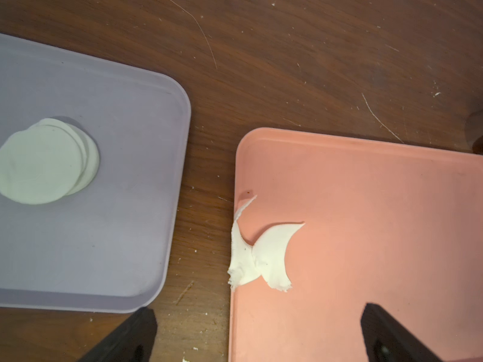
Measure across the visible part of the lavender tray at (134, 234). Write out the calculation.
Real span ≈ 23.2 cm
Edges: (61, 310), (75, 52)
Span in the image = sqrt((75 - 61)^2 + (310 - 52)^2) = 258 px
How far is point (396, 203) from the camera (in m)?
0.27
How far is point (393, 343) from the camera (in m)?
0.07
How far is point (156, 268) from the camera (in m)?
0.20
